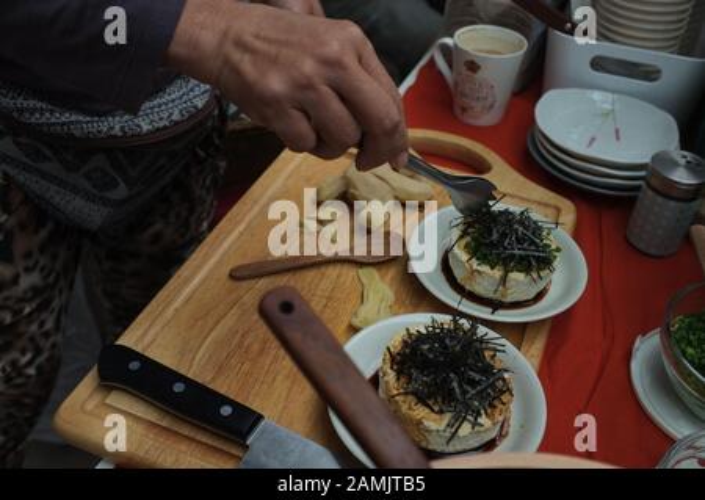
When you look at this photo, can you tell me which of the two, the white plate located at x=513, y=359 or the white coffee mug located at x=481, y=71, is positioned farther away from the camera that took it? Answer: the white coffee mug
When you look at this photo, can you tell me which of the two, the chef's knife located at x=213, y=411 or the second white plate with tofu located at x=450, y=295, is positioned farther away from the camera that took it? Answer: the second white plate with tofu
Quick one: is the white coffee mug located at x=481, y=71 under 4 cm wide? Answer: nope
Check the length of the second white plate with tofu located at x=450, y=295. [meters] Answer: 0.15 m
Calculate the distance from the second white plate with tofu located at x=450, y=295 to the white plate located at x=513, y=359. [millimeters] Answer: 89 mm
